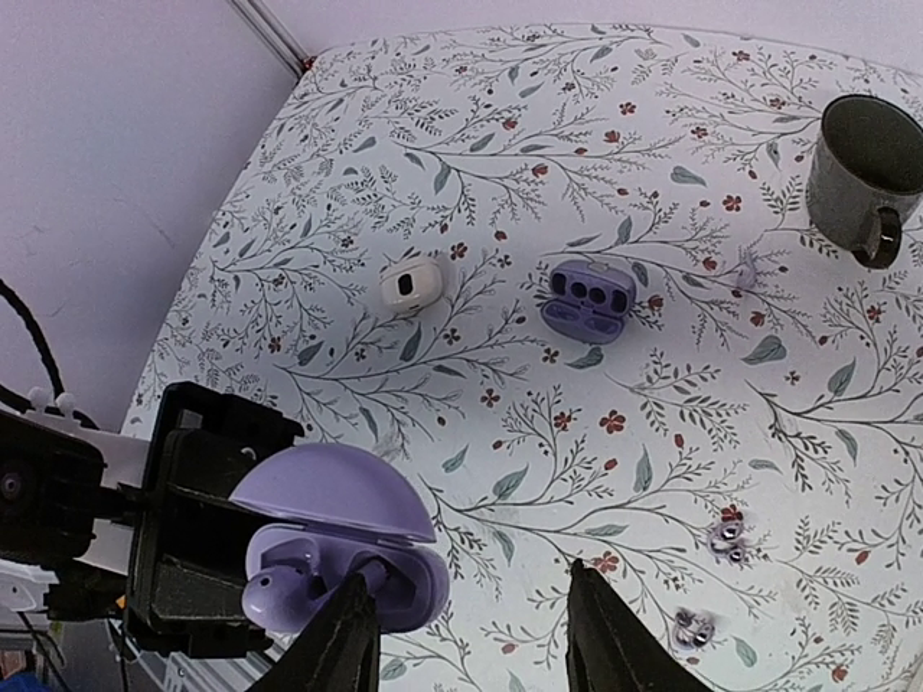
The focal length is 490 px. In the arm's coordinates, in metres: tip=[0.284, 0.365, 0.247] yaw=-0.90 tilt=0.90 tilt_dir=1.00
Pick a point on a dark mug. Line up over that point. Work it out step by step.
Dark mug: pixel (867, 169)
Where the gripper would land: (604, 547)
Gap right in the picture ≈ 0.255 m
Gap up in the picture ≈ 0.238 m
Picture right, in the arm's axes = (cos(yaw), sin(yaw)) = (cos(-0.90), sin(-0.90)) = (0.622, -0.783)
Picture up, in the arm's axes = (-sin(yaw), cos(yaw)) = (0.783, 0.622)
Move = gap right · picture right + gap up · picture up = 0.255 · (0.622, -0.783) + 0.238 · (0.783, 0.622) = (0.345, -0.052) m
New position = tip + move = (0.284, 0.365) + (0.345, -0.052) = (0.629, 0.313) m
Distance to move = √(0.345² + (-0.052)²) = 0.349 m
Already lined up (within 0.02 m)? 0.349 ≥ 0.02, so no
